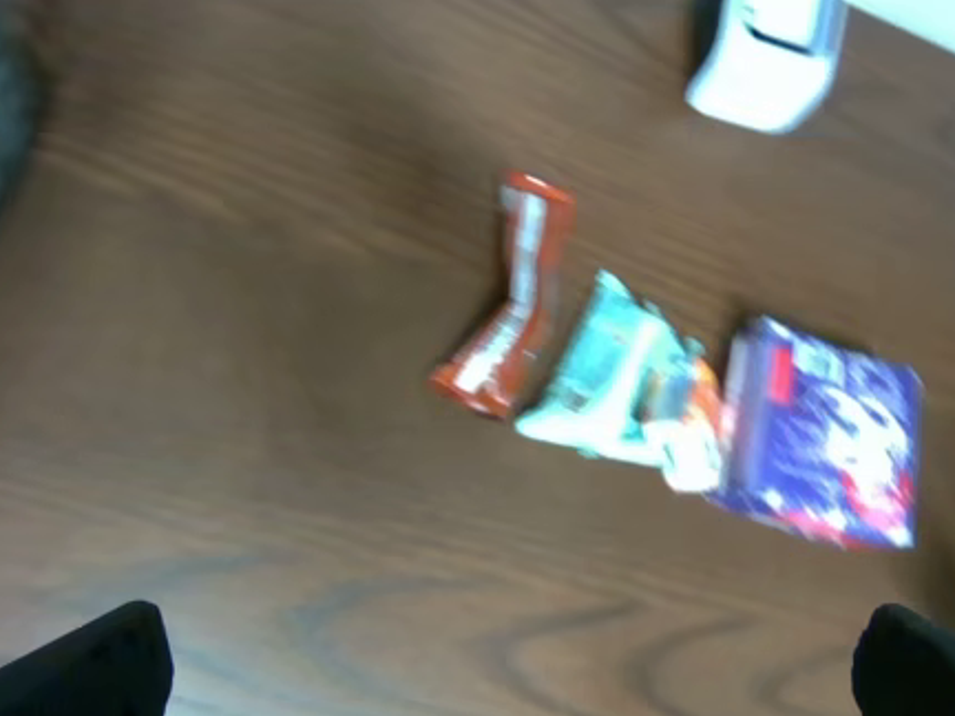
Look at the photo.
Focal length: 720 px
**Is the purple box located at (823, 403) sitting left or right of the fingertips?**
right

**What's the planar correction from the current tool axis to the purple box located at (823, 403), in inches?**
7.8 in to the right and 5.4 in down

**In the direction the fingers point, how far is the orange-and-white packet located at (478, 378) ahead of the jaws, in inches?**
~12.5 in

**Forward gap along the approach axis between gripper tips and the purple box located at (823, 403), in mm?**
~336 mm

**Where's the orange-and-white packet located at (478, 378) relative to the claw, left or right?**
left

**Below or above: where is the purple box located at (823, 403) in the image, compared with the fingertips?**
above

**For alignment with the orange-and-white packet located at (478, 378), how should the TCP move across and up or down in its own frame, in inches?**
0.8 in to the left and 4.3 in down

